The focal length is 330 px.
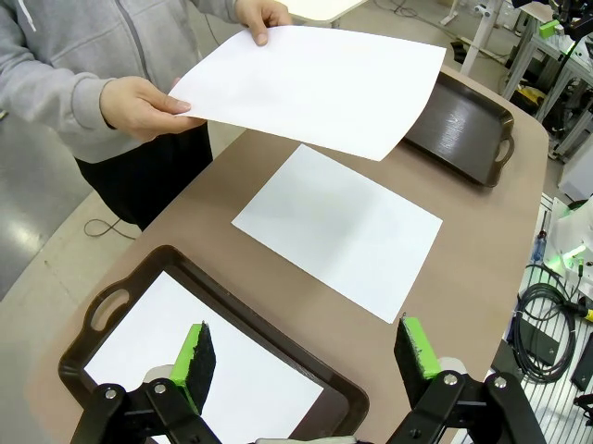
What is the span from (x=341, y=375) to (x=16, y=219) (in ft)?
7.162

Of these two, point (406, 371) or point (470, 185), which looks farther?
point (470, 185)

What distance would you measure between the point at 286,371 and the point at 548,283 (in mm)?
689

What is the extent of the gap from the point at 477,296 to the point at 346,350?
0.246m

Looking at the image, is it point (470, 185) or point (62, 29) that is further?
point (470, 185)

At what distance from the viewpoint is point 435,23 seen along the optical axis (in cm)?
269.8

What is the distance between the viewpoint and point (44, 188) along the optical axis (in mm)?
1646

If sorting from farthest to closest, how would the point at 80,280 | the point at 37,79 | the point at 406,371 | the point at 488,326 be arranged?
the point at 80,280, the point at 488,326, the point at 37,79, the point at 406,371

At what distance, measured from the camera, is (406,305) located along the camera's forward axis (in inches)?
19.49

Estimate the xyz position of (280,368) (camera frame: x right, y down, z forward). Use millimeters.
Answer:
(-31, 184, 445)

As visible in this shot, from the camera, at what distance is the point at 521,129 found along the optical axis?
700 millimetres

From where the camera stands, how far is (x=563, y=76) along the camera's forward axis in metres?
1.379

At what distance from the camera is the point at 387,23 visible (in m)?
2.602

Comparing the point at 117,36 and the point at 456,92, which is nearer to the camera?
the point at 117,36

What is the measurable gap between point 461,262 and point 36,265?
1977 mm

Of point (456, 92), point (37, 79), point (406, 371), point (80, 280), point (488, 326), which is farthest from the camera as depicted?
point (80, 280)

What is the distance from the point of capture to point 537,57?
1962mm

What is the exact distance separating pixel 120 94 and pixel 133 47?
7.07 inches

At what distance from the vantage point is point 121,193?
63.1 cm

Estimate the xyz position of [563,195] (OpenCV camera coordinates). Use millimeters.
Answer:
(1755, -284, 1741)

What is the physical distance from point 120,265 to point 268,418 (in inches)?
13.27

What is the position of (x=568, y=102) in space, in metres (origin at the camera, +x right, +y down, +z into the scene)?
(1.935, -0.987, 1.721)

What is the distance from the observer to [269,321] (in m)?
0.476
